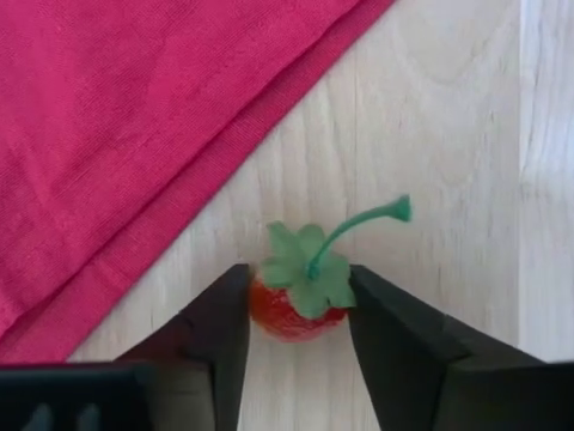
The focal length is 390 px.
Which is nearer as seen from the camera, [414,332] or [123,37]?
[414,332]

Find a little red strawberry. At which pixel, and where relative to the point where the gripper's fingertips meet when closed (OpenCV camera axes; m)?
(291, 303), offset (-0.003, 0.002, -0.014)

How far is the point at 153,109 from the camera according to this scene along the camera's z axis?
0.327 feet

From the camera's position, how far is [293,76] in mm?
102

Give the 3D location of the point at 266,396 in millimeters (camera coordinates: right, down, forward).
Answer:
(-6, 50, 106)

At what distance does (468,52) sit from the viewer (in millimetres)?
104

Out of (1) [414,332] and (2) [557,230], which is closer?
(1) [414,332]

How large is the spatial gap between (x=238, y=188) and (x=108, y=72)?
0.046 metres

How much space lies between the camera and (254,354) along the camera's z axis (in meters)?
0.105

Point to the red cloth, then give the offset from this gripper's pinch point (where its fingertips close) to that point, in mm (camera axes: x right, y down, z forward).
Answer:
(26, 157), offset (-74, -36, -11)

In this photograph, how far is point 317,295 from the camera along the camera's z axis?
0.095 metres

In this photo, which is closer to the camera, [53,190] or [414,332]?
[414,332]

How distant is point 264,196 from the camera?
104mm

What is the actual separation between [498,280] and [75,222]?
114 millimetres

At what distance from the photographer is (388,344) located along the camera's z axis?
0.258 feet

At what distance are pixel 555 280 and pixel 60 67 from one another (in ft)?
0.470

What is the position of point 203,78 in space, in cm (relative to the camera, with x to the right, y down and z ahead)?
(-2.2, -3.6, 10.0)

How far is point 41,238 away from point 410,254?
0.325 feet

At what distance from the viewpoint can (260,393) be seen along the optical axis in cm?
10.6
